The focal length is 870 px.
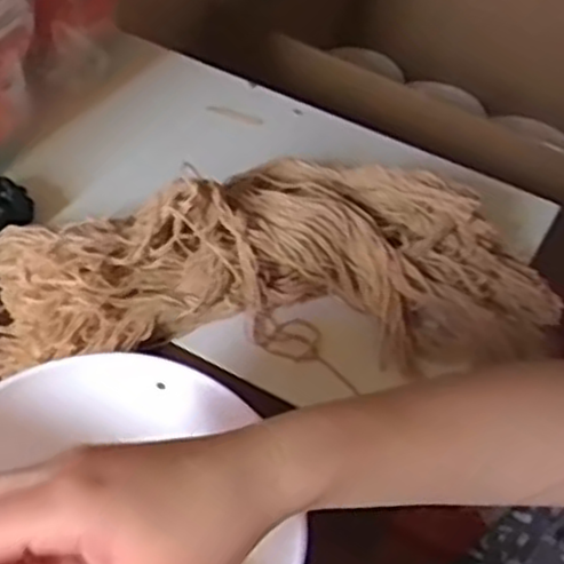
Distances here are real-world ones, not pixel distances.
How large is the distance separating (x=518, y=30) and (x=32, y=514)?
1490mm

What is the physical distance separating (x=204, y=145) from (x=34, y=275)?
30.6cm

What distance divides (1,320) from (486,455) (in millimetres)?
374

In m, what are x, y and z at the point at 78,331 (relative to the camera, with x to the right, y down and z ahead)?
(-0.134, 0.032, 0.570)

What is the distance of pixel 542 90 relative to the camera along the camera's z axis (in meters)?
1.661

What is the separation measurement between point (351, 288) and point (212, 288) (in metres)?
0.114

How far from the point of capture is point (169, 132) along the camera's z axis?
33.29 inches

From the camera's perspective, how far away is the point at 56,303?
1.873 ft

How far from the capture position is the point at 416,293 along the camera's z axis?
0.643 metres

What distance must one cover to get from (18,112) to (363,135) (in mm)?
338

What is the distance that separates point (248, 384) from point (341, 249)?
0.414 feet

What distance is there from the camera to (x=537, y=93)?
167.3cm

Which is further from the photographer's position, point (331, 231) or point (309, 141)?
point (309, 141)

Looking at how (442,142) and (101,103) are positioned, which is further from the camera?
(442,142)

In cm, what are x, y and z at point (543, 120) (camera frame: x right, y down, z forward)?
(52.6, -32.4, 176.4)

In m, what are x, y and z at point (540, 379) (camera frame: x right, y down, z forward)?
(0.118, 0.044, 0.400)

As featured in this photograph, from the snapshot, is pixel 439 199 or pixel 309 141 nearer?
pixel 439 199

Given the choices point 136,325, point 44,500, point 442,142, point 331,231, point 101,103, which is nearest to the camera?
point 44,500

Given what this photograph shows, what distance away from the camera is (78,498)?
0.283 m

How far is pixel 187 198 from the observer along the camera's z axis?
602mm

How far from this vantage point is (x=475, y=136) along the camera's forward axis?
1.196 meters

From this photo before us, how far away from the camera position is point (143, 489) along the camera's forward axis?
29.2cm

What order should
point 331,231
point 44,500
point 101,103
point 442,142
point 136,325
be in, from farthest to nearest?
point 442,142
point 101,103
point 331,231
point 136,325
point 44,500
